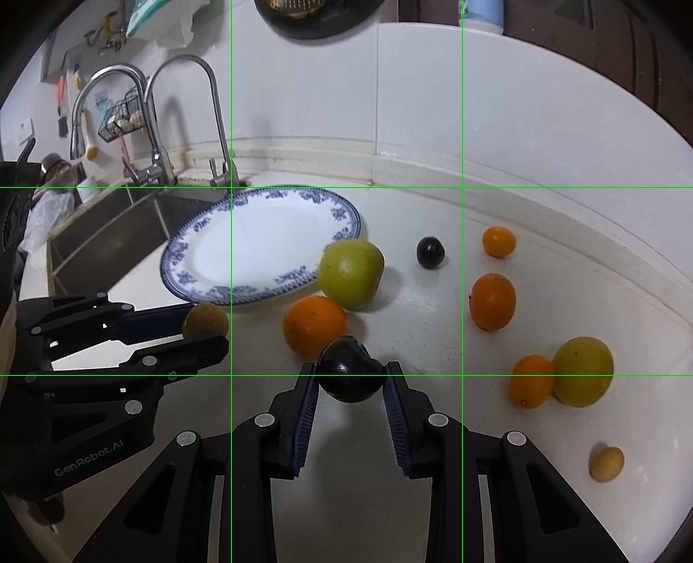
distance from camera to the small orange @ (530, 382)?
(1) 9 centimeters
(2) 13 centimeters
2
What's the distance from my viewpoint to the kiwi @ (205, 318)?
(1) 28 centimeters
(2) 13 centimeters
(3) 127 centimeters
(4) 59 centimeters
2
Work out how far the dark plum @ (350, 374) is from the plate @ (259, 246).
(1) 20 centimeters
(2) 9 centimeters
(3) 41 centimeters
1
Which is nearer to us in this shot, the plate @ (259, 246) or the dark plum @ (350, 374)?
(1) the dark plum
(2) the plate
1
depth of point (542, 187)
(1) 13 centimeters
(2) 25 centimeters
2
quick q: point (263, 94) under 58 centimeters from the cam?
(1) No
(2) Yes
2
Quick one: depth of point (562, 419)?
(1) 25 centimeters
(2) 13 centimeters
2
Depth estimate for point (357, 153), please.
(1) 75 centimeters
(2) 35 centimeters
2
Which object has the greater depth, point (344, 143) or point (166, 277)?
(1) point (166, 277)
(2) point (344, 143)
2
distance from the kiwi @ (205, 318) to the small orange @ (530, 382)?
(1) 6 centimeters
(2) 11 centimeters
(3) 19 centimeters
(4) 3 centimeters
3
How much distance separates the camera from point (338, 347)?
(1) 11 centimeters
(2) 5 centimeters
1
